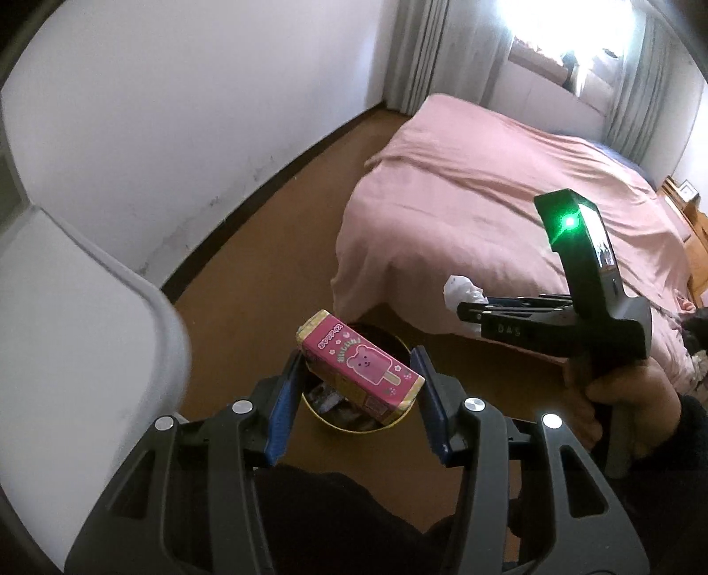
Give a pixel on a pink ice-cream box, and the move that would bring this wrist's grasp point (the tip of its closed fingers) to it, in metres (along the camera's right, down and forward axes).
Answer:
[359,370], offset (0.002, -0.005, -0.035)

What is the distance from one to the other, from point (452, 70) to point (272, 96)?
1.915 m

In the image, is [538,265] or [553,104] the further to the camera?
[553,104]

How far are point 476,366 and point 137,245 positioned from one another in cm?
110.8

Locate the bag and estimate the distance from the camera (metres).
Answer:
(462, 290), 0.245 metres

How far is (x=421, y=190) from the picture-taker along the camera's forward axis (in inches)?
24.00

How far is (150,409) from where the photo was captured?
0.083 meters

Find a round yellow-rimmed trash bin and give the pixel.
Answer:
(347, 414)

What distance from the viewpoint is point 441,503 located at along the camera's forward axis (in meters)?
0.538

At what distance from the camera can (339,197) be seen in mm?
1265

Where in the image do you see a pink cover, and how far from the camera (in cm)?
[486, 198], 66.8 cm

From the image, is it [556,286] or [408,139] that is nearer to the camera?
[556,286]

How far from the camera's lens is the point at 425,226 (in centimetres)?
49.8

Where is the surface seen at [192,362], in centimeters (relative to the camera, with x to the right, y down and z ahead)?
(-48.8, 22.7, 69.7)

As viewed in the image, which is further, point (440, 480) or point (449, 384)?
point (440, 480)

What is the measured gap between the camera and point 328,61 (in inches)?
42.38

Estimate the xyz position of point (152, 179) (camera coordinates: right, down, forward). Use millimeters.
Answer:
(-556, -297, 553)

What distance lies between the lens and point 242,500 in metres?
0.040

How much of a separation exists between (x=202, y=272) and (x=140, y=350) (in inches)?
36.59

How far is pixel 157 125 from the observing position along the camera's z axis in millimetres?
481

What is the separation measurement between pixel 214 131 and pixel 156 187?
10.91 inches
